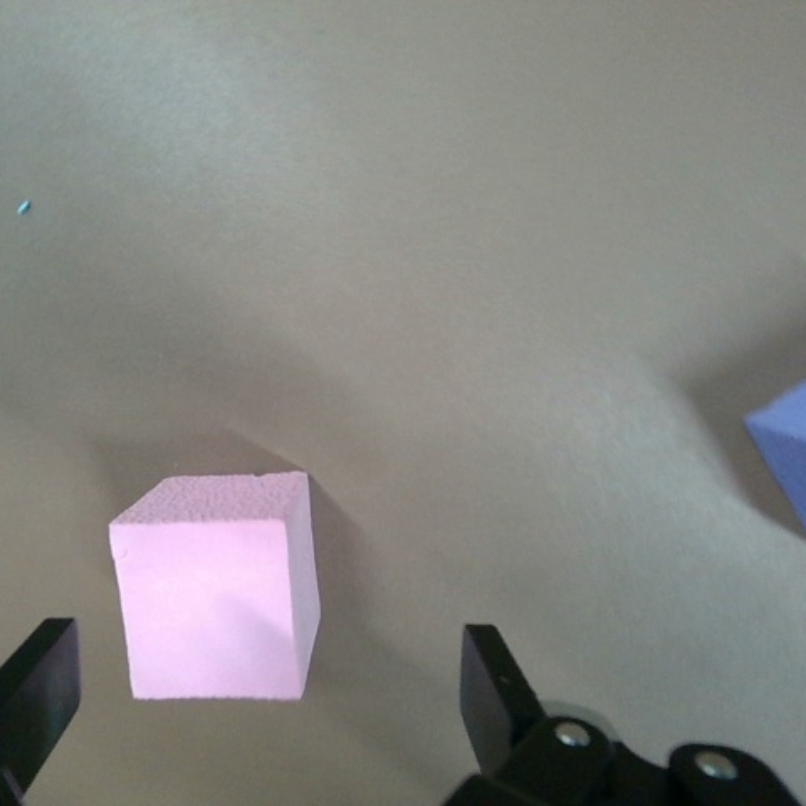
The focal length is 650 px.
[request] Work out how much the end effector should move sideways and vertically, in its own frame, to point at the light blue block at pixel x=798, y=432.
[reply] 170 mm to the right; 51 mm up
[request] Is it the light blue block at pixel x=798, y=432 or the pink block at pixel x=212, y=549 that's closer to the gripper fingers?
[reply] pink block
